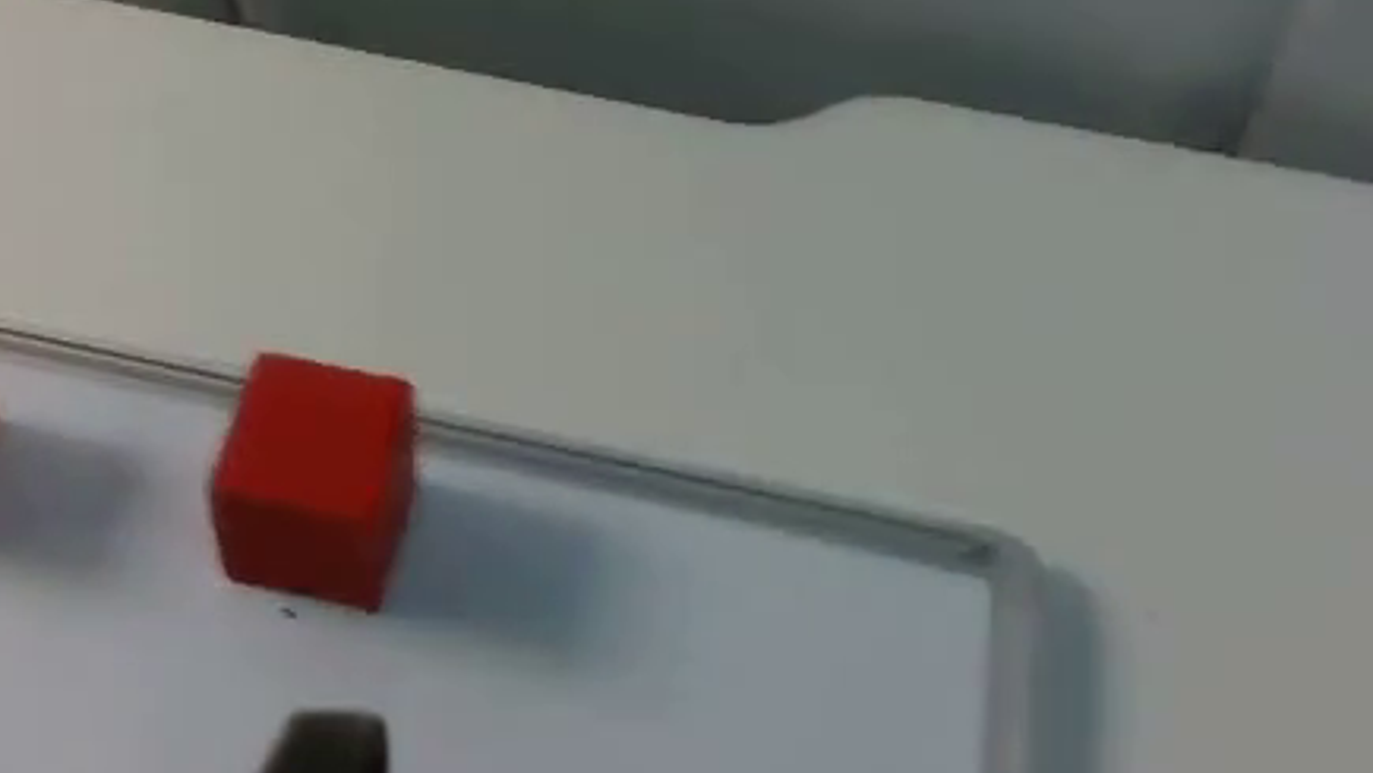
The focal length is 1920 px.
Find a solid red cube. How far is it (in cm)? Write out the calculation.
Position in the image: (310, 490)
Edge pixels: (289, 592), (338, 367)
Size in pixels = √((338 - 289)² + (592 - 367)²) = 230 px
Real size ≈ 6.9 cm
Distance from the camera = focal length × real size / size in pixels = 1920 × 6.9 / 230 = 57.6 cm
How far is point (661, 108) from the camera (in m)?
0.710
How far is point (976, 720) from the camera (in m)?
0.551
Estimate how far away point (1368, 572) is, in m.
0.586
